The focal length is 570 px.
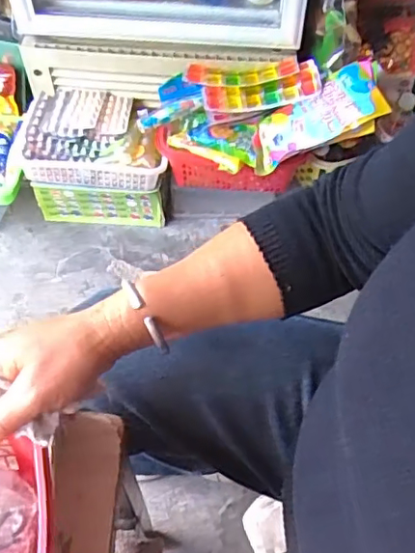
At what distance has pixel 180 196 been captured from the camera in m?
1.093

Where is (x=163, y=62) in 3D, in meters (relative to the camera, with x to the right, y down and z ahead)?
(-0.080, -0.393, 1.038)

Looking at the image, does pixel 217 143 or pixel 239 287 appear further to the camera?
pixel 217 143

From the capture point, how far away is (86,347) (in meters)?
0.379

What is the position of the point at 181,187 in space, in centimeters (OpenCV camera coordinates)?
(-4.7, -16.9, 107.7)

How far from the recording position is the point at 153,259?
3.622ft

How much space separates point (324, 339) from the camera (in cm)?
52.4

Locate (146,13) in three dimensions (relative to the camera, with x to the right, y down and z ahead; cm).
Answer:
(-10.8, -46.9, 100.6)

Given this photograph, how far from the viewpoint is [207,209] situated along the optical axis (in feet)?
3.697

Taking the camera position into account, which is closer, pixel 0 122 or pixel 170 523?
pixel 170 523

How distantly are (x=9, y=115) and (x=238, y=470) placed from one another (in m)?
0.862

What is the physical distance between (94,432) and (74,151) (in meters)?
0.670

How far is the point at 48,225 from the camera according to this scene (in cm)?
114.5

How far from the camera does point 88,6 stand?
101.5 centimetres

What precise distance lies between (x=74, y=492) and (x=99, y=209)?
2.371ft

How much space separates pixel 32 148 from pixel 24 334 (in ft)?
2.407

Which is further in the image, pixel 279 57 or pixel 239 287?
pixel 279 57

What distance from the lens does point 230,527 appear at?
858mm

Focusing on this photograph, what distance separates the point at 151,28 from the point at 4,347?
799mm

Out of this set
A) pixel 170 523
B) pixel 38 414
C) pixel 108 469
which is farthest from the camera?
pixel 170 523

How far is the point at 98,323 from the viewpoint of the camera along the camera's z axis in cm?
38.6

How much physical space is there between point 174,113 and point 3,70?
346 mm

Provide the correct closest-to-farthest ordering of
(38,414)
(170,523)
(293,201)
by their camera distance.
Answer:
(38,414) < (293,201) < (170,523)
